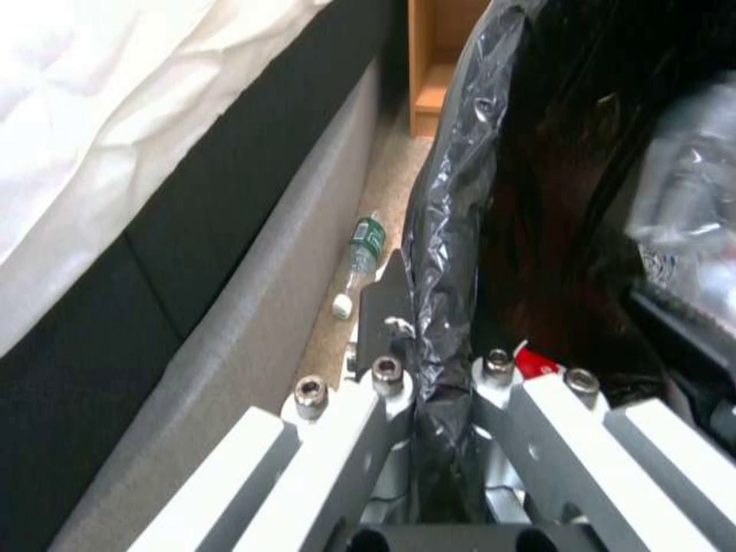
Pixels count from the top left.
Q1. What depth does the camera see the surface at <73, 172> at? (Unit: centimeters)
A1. about 19.7cm

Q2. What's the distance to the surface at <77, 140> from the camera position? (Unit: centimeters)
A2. about 19.7cm

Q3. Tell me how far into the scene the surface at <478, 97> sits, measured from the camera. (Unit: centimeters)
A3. about 10.4cm

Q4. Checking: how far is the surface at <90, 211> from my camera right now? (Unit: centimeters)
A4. about 21.5cm

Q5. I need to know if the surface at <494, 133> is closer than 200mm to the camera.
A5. yes

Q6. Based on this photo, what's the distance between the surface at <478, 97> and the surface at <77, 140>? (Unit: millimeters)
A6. about 210mm

